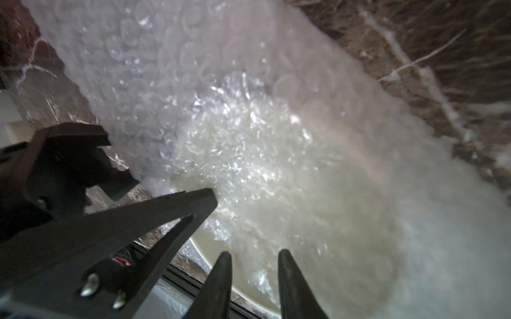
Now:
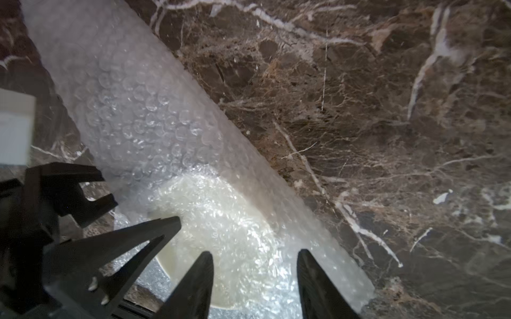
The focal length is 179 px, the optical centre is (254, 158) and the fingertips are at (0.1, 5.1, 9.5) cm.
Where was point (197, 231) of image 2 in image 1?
[240, 208]
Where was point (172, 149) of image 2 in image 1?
[180, 56]
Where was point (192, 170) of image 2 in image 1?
[219, 93]
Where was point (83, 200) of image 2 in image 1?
[106, 166]
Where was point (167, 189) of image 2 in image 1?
[185, 137]
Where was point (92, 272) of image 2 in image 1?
[81, 270]
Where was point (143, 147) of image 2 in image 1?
[141, 71]
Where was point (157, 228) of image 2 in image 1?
[181, 205]
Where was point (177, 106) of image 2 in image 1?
out of view
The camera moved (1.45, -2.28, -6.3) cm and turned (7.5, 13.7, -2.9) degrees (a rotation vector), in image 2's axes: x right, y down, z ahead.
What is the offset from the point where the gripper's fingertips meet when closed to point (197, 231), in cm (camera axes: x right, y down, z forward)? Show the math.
Match in image 1: (240, 208)
Lens distortion: small, but non-square pixels can throw off triangulation
Depth ≈ 15.2 cm
Right of the camera ≈ -4.9 cm
Down from the camera ≈ 5.7 cm
Offset = (right, down, depth) − fingertips = (-4.9, 5.7, 15.2) − (0.1, 5.1, 9.5) = (-5.0, 0.6, 5.7) cm
If I closed now, would that point be between the fingertips? no
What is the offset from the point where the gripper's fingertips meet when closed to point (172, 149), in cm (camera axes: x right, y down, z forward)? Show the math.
Match in image 1: (180, 56)
Lens distortion: small
Without the rotation = (180, 56) rotated by (-7.5, -13.7, 2.9) degrees = (136, 69)
Shift in y = 69 − 149 = -80 px
Pixels from centre = 69 − 158 = -89 px
Depth = (focal length × move down − pixels from centre × move ahead) ÷ shift = (179 × (-2.28) − (-89) × (-6.3)) ÷ (-80) = (-408.12 − 560.7) ÷ (-80) = -968.82 ÷ (-80) = 12.1 cm
Right of the camera = (x − centre x) × depth ÷ focal length = (172 − 254) × 12.1 ÷ 179 = -5.5 cm
Down from the camera = (y − centre y) × depth ÷ focal length = (149 − 158) × 12.1 ÷ 179 = -0.6 cm
Offset = (right, down, depth) − fingertips = (-5.5, -0.6, 12.1) − (0.1, 5.1, 9.5) = (-5.6, -5.7, 2.6) cm
If I closed now, would that point be between the fingertips? no
